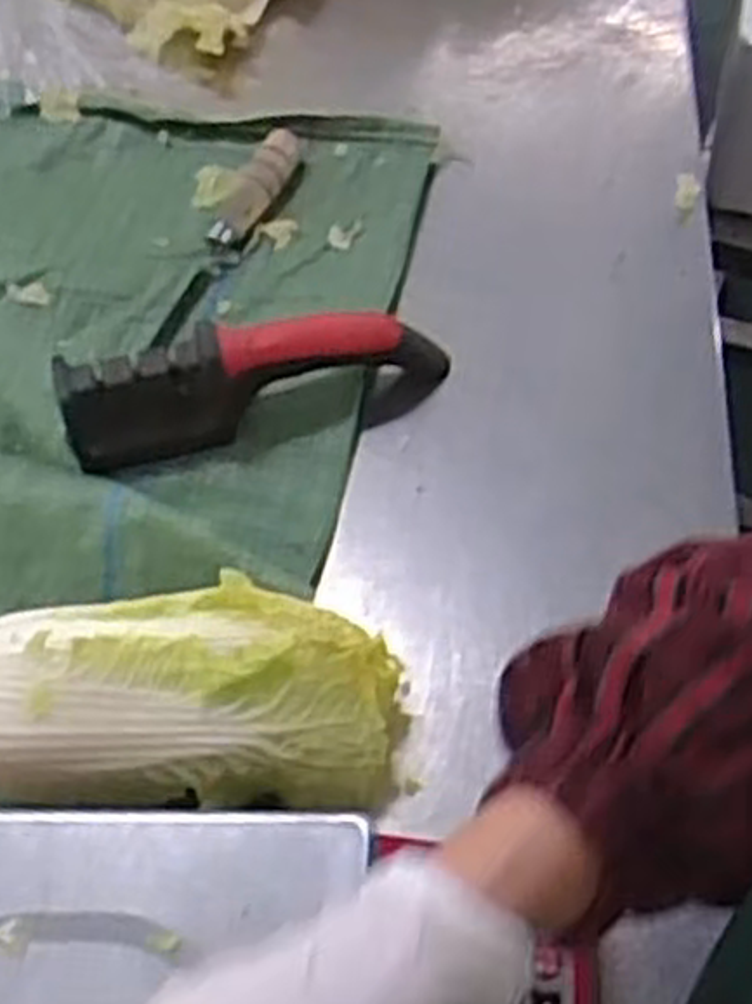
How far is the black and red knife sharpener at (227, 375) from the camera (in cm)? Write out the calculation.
Opposite edges: (66, 440), (443, 350)
Physical size ≈ 20.9 cm
Size in the image = √((443 − 66)² + (440 − 350)²) = 388 px
Focal length ≈ 1310 px
Distance = focal length × physical size ÷ size in the image = 1310 × 20.9 ÷ 388 = 70.6 cm
